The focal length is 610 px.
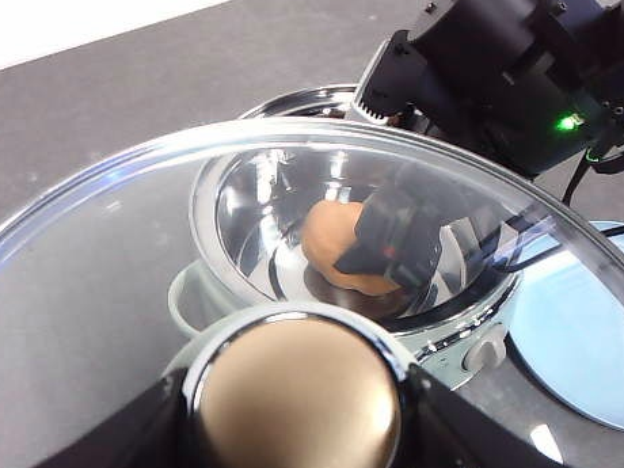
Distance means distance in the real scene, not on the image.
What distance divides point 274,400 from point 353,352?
0.017 meters

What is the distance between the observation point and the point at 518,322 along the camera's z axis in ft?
1.703

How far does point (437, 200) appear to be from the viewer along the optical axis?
204mm

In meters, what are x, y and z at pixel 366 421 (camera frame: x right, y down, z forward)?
(0.010, 0.033, 0.106)

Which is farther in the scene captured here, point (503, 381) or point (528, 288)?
point (528, 288)

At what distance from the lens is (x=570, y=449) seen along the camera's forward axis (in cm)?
46.0

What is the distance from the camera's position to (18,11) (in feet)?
2.373

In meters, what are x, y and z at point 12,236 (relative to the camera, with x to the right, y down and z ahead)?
(-0.082, 0.001, 0.167)

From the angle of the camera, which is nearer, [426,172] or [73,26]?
[426,172]

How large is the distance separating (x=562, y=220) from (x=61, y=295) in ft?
1.501

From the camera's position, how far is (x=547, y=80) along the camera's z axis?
306 mm

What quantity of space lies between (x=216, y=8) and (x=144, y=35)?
4.05 inches

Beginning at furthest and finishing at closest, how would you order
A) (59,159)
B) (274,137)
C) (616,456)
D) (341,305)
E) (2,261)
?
(59,159), (616,456), (341,305), (274,137), (2,261)

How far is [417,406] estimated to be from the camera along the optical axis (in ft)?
0.365

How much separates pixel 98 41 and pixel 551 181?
578mm

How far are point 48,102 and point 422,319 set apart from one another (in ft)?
1.813

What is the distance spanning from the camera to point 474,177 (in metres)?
0.191

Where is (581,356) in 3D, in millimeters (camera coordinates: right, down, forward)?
(218, 99, 503)

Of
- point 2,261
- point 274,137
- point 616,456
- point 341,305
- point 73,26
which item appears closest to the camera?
point 2,261

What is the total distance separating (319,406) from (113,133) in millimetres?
643

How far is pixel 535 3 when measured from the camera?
0.987ft

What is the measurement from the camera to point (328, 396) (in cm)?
10.8

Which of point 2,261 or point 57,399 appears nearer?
point 2,261
